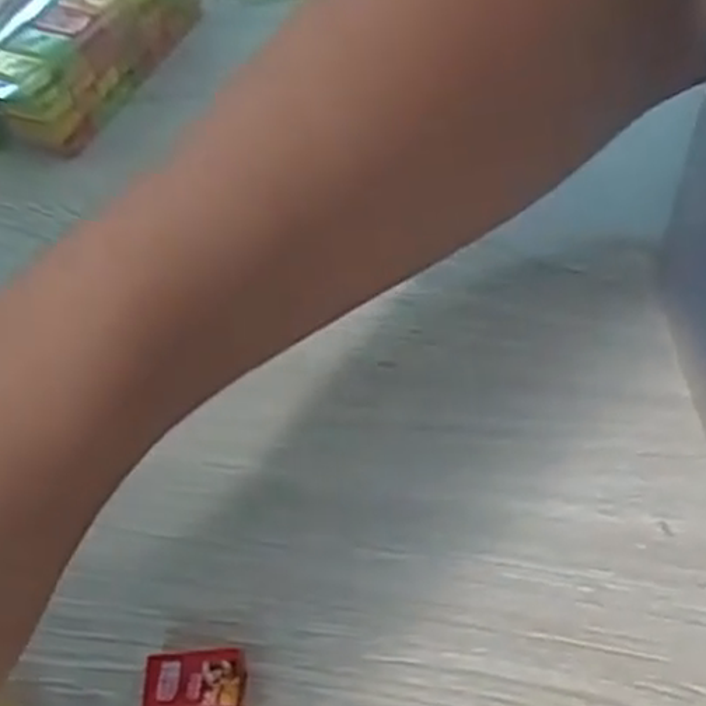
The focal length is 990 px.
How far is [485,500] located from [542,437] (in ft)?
0.10

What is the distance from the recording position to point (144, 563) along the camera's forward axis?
0.963 feet

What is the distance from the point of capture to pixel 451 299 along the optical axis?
348 mm

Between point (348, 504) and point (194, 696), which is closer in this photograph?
point (194, 696)

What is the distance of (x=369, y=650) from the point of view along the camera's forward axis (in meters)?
0.27

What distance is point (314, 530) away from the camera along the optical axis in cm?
29.5

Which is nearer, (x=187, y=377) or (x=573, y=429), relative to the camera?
(x=187, y=377)

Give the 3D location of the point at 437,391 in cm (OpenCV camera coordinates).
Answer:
(2.8, 1.3, 32.4)

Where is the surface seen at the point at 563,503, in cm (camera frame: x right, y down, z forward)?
(6.2, 4.5, 29.1)

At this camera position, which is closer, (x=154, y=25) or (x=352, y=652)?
(x=352, y=652)

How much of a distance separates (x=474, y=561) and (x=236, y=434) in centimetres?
8.9

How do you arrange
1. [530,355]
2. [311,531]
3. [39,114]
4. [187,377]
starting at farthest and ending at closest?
[39,114], [530,355], [311,531], [187,377]

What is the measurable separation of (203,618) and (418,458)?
81mm

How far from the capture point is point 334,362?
1.106 ft

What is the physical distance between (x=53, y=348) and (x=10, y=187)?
22.6cm

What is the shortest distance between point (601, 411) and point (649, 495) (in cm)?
3.4

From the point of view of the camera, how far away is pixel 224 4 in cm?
52.4

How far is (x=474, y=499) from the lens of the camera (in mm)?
296

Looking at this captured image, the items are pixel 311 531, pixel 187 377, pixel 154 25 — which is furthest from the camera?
pixel 154 25

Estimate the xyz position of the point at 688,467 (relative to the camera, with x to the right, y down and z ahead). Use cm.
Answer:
(10.0, 3.4, 29.3)

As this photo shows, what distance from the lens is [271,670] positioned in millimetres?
266

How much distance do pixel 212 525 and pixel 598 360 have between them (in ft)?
0.44

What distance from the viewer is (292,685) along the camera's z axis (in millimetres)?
263
